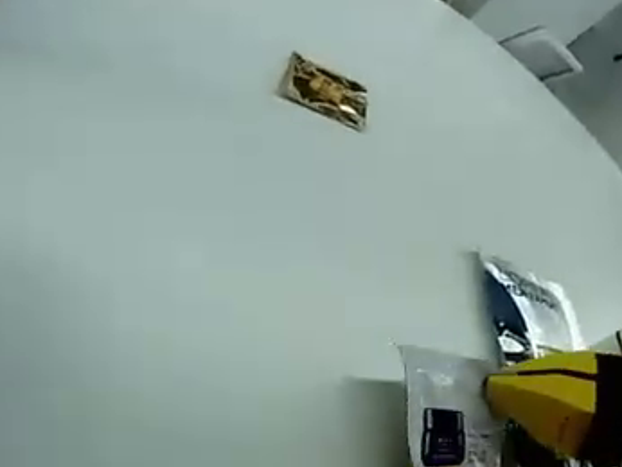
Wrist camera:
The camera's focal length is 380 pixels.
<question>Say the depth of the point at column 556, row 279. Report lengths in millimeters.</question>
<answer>267</answer>
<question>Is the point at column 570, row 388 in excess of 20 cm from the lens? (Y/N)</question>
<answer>N</answer>
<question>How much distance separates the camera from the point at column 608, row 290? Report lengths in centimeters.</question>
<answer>32.8</answer>
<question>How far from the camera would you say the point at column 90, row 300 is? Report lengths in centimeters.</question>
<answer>11.3</answer>
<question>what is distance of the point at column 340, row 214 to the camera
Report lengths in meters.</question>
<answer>0.188</answer>
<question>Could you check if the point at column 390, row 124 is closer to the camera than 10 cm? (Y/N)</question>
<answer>N</answer>
